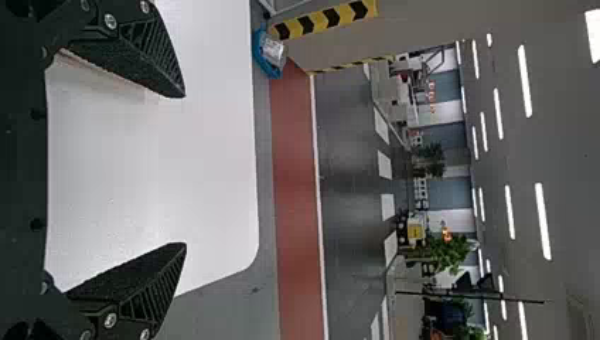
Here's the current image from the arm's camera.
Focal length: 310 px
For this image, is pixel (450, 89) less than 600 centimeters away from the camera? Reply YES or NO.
NO
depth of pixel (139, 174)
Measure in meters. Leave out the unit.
0.281
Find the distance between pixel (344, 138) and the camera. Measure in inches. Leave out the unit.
163.2
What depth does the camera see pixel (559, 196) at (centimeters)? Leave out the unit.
439.1
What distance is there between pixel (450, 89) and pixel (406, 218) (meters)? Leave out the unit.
6.936
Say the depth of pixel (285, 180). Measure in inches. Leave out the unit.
93.9
